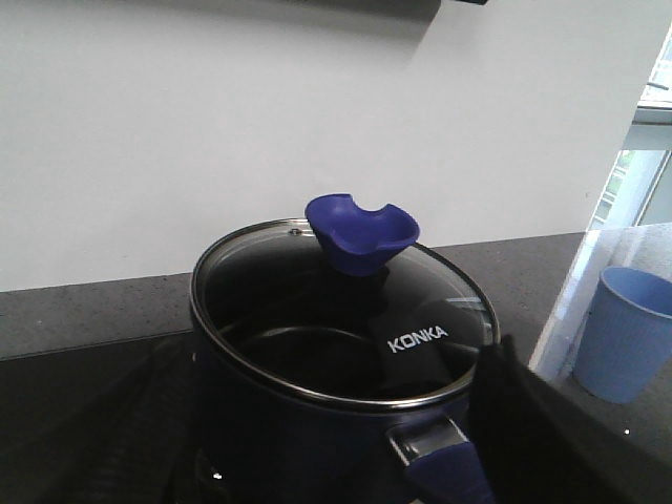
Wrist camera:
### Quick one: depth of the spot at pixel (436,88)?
57.7 cm

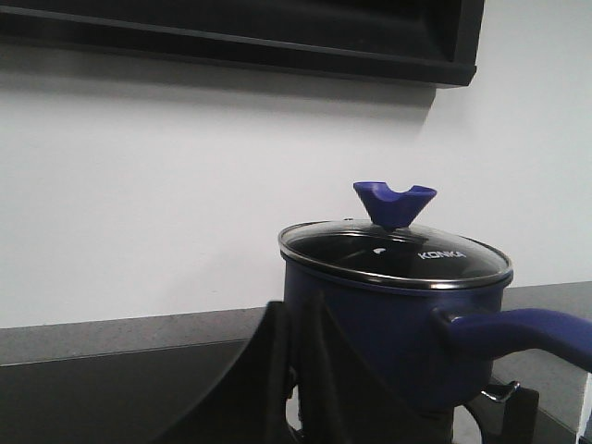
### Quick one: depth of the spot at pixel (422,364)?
27.3 cm

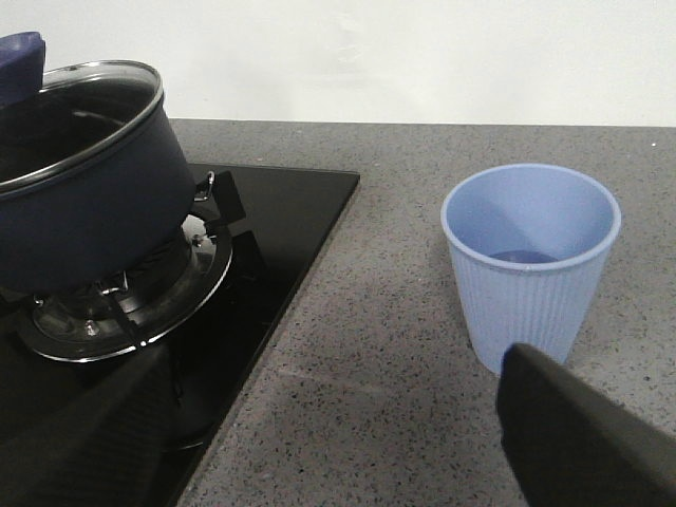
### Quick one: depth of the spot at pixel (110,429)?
8.1 cm

